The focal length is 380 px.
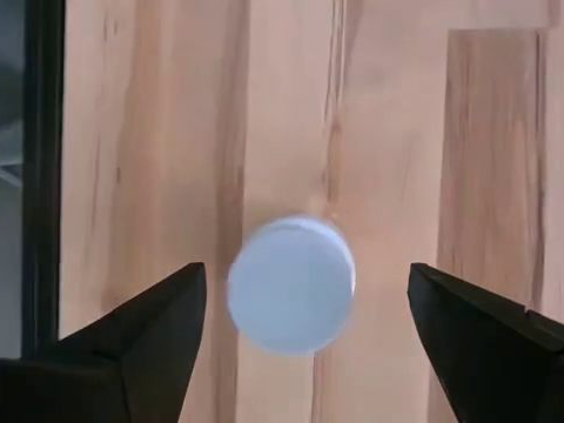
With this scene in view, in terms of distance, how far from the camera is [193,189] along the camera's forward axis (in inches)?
7.08

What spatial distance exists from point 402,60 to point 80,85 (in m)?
0.15

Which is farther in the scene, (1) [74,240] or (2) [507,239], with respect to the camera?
(1) [74,240]

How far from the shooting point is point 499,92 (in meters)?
0.16

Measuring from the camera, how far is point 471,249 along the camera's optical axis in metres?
0.16

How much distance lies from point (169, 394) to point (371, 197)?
117mm

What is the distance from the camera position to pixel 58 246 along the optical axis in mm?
191

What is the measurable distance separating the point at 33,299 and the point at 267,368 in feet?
0.41

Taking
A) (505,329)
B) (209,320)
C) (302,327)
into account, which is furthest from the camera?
(209,320)

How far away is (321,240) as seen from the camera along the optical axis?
0.11 metres

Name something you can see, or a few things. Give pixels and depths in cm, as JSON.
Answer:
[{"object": "white pill bottle", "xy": [291, 282], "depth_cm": 10.6}]

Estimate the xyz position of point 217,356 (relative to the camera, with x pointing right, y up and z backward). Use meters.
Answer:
(-0.030, -0.069, -0.180)

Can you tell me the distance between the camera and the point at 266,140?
174mm

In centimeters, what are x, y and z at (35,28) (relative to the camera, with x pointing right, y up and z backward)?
(-12.3, 9.1, -18.7)

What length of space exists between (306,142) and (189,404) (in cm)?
13.7

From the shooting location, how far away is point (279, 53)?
172 millimetres

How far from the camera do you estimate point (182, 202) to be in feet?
0.59

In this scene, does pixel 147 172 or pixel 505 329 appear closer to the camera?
pixel 505 329
